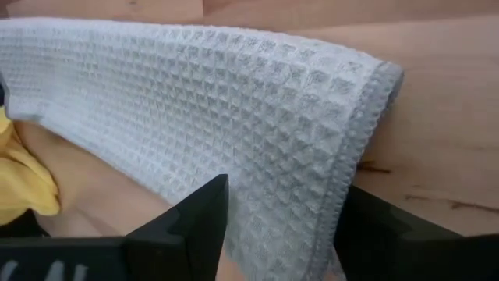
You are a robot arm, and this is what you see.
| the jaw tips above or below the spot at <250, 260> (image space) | above |
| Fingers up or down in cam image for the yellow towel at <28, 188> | down |
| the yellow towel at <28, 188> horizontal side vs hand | left |
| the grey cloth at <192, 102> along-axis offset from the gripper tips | 1.7cm |
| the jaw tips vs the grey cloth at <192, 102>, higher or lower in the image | lower |
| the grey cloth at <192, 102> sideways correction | 3.8cm to the left |
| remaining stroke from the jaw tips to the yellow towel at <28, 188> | 14.8cm |
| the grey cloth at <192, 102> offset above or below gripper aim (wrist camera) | 3.2cm up |
